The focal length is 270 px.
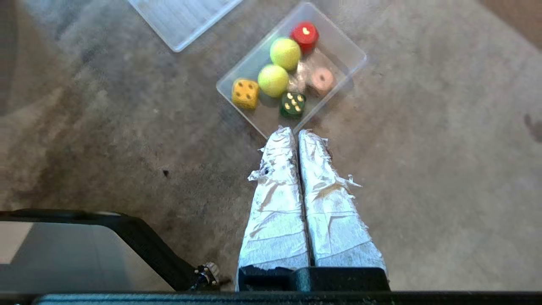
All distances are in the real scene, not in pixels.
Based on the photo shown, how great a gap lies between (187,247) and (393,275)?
460 mm

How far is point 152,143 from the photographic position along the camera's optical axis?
0.616 m

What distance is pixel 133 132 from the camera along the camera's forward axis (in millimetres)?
618

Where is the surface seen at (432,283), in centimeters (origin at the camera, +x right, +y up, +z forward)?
(35.9, -28.8, 60.2)

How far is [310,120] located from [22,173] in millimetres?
664

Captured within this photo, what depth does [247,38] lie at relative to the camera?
0.636m

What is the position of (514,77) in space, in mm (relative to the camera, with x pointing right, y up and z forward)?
(575, 181, 638)

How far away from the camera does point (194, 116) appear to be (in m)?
0.621

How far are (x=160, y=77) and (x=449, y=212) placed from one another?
0.730 meters

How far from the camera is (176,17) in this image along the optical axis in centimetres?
63.8

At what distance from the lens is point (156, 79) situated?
2.058ft

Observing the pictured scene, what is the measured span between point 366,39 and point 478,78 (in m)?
0.281

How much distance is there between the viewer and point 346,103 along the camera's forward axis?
62.7cm

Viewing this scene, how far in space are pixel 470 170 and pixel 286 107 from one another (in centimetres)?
45.1

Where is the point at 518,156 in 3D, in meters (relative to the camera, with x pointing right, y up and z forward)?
(0.570, -0.004, 0.622)

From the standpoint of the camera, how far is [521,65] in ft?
2.103

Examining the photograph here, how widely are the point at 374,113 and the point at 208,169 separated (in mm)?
401

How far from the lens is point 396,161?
618mm
